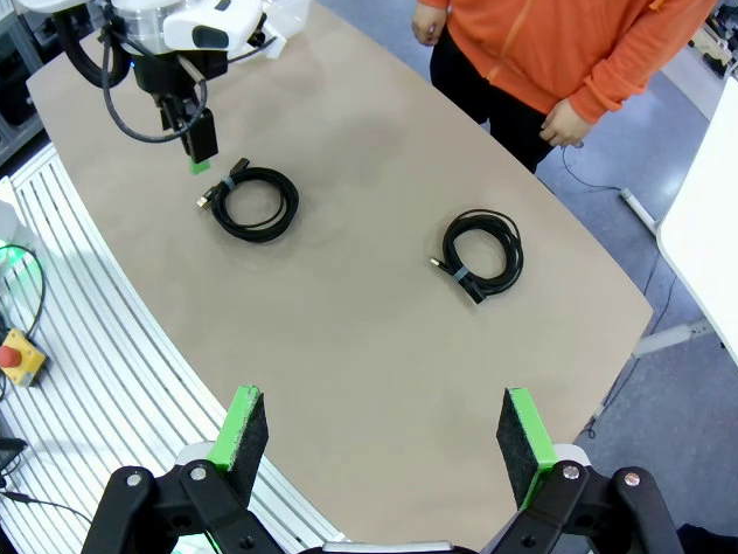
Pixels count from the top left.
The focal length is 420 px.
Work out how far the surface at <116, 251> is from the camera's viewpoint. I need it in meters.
0.540 m
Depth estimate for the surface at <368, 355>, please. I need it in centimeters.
54.0 cm
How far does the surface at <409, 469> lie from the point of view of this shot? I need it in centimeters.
49.7 cm
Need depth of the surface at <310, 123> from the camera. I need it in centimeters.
64.9 cm
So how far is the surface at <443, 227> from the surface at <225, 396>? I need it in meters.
0.385 m
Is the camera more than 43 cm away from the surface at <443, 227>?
yes
